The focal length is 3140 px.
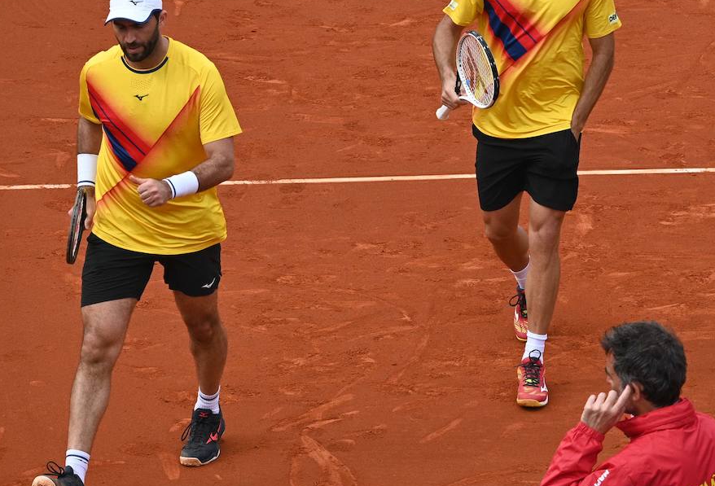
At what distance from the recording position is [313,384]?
1648 centimetres

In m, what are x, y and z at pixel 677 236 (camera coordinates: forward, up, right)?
(19.39, 0.04, 1.98)

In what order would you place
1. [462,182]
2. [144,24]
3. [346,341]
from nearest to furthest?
[144,24] → [346,341] → [462,182]

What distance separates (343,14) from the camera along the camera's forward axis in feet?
86.7

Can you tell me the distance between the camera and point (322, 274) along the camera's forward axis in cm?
1877

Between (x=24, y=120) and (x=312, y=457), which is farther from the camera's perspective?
(x=24, y=120)

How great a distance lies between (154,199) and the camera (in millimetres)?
13209

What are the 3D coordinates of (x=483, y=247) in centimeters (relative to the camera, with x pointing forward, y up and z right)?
(1933, -3, 78)

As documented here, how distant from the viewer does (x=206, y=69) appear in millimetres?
13920

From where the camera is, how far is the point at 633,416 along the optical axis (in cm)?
914

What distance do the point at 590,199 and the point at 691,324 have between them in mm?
3143

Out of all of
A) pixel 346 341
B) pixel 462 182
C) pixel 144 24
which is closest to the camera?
pixel 144 24

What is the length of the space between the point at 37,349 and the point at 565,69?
3504mm

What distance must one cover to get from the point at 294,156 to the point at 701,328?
5.20m

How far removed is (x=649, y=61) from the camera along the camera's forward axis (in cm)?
2439

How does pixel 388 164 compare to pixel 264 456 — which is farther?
pixel 388 164

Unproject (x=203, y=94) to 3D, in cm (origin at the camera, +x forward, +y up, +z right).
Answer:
(1379, 66, -68)

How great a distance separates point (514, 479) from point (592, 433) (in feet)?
18.5

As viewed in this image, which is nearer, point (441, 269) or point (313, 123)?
point (441, 269)

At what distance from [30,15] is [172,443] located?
11601 millimetres

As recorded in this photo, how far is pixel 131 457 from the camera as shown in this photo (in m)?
15.2

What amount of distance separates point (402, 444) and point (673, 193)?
5.62 metres

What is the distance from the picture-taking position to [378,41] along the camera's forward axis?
25.4 meters
